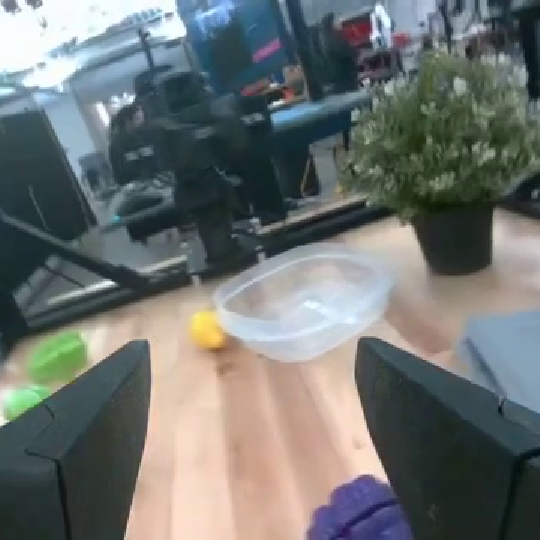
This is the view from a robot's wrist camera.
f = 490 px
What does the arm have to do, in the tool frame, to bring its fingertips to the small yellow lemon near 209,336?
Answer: left 1.2 cm, down 19.2 cm, forward 36.9 cm
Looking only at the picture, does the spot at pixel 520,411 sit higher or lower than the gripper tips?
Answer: lower
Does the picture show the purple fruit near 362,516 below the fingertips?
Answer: yes
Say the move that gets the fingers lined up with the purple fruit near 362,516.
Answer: right 6.3 cm, down 13.6 cm
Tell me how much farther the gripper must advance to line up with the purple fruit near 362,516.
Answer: 8.2 cm
